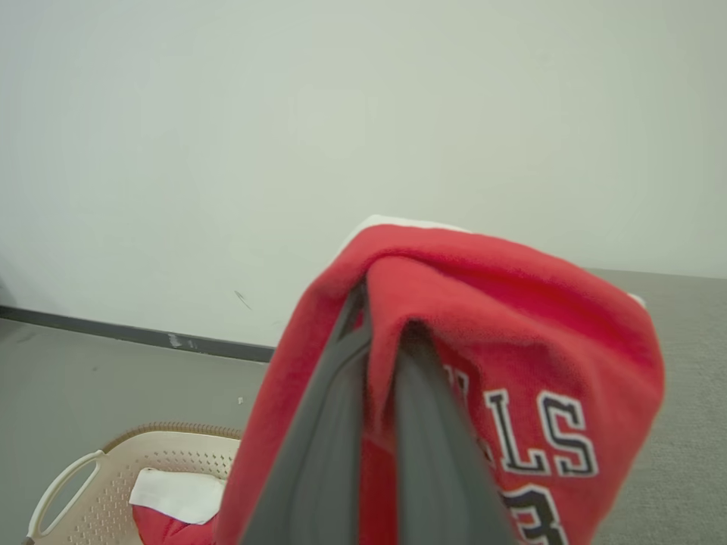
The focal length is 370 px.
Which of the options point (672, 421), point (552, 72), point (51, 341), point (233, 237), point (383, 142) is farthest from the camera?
point (51, 341)

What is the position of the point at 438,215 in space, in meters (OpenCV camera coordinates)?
(0.113, -0.085, 0.557)

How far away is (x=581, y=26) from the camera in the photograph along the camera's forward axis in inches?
15.89

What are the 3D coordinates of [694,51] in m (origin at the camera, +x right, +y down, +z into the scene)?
(0.356, -0.238, 0.387)

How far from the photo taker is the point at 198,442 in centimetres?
51.0

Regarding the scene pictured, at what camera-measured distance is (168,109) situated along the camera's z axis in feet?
1.901

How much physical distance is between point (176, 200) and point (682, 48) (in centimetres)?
73.8

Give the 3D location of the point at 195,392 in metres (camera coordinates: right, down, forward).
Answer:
(-0.338, 0.243, 0.753)

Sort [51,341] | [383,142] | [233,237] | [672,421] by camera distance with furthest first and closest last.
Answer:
[51,341] → [233,237] → [383,142] → [672,421]

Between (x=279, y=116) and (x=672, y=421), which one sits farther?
(x=279, y=116)

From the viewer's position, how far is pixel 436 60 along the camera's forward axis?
0.458 metres

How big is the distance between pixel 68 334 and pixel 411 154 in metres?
0.942

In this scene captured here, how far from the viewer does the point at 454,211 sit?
21.63 inches

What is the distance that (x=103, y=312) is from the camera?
2.835 feet

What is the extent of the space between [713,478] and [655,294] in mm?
229

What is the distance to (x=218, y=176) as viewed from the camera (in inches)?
24.31

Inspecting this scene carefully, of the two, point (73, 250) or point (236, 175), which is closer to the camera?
point (236, 175)

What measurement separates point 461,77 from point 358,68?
132mm

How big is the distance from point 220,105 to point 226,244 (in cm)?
24.0

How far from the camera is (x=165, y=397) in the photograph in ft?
2.427

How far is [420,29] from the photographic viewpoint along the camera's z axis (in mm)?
445

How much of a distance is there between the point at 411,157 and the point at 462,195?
91 mm

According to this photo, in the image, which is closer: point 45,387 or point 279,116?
point 279,116
